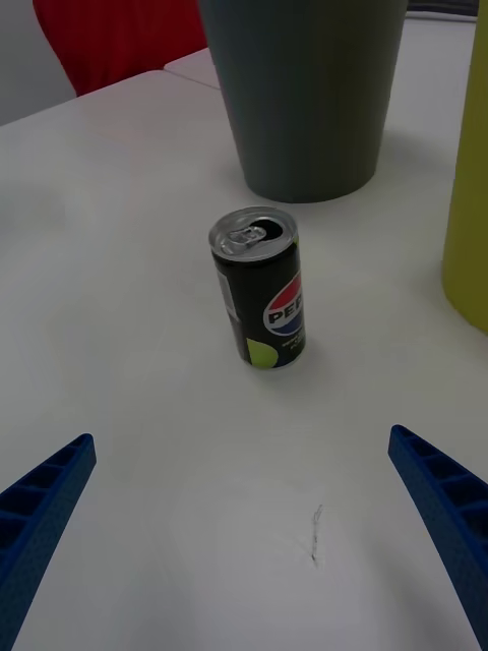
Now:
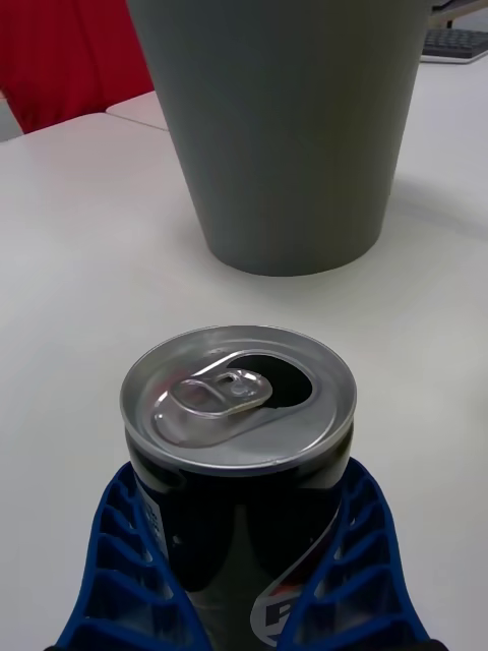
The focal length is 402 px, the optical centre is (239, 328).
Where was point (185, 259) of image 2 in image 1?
[229, 191]
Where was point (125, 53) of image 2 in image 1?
[180, 13]
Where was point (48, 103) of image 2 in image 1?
[113, 61]
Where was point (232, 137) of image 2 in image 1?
[264, 102]
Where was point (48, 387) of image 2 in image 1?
[140, 265]
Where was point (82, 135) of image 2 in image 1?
[145, 92]
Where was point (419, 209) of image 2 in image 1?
[408, 156]
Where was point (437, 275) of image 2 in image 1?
[407, 203]
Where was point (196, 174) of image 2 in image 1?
[240, 127]
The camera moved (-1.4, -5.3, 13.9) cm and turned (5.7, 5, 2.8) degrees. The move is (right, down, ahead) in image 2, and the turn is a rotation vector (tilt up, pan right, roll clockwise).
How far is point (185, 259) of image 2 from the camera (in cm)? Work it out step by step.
In image 1: (229, 191)
Lens distortion: small
Without the rotation = (229, 191) rotated by (-5.7, -5, -2.8) degrees = (189, 235)
Disparity in y = 235 - 259 = -24 px
Pixels from centre = 235 - 328 = -93 px
Depth = (focal length × move down - pixels from centre × move ahead) / disparity = (402 × (-5.3) - (-93) × 13.9) / (-24) = (-2130.6 - (-1292.7)) / (-24) = -837.9 / (-24) = 34.9 cm
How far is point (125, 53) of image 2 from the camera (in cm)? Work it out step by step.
In image 1: (180, 13)
Lens distortion: too large to triangulate
Estimated depth ≈ 76.7 cm
